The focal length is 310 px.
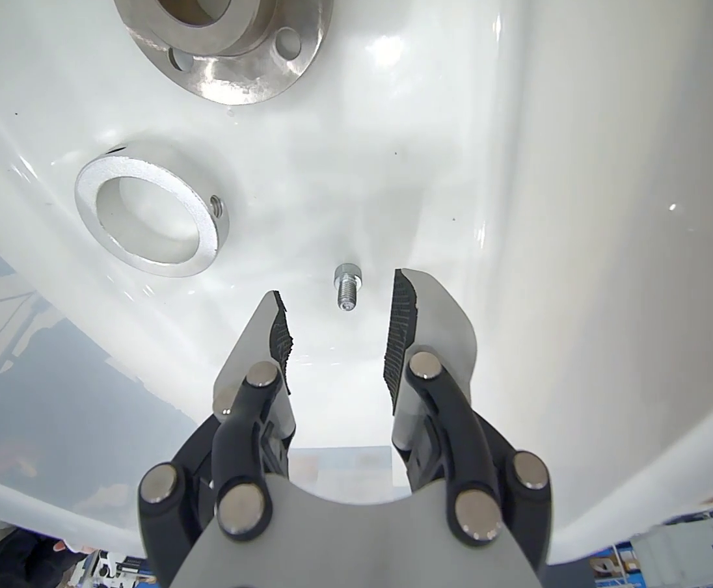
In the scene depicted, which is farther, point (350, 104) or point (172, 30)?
point (350, 104)

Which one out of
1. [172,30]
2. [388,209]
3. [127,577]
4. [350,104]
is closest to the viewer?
[172,30]

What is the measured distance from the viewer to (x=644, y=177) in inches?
4.10

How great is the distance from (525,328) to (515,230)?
6.6 centimetres

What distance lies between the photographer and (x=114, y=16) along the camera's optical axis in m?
0.081

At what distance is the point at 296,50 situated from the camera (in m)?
0.080

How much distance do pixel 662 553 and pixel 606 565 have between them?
0.890 m

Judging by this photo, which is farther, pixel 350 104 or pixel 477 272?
pixel 477 272

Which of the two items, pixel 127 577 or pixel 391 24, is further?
pixel 127 577

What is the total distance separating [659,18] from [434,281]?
9.9cm

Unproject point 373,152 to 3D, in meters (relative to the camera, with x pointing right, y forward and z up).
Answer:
(0.005, 0.105, 0.048)

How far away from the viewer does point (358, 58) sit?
8.7cm

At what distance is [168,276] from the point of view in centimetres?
12.8

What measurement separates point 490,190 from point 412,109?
4.0cm

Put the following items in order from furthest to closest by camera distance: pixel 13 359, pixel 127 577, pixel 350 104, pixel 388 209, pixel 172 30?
pixel 127 577 → pixel 13 359 → pixel 388 209 → pixel 350 104 → pixel 172 30

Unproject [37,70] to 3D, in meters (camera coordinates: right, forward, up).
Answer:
(-0.101, 0.090, 0.071)

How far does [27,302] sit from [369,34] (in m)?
0.219

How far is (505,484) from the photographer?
0.065 meters

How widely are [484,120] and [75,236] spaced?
0.171m

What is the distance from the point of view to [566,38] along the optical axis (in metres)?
0.080

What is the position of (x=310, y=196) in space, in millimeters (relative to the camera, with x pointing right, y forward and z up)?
(-18, 116, 36)

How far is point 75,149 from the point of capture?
0.108 m

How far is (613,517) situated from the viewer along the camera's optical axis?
68 millimetres
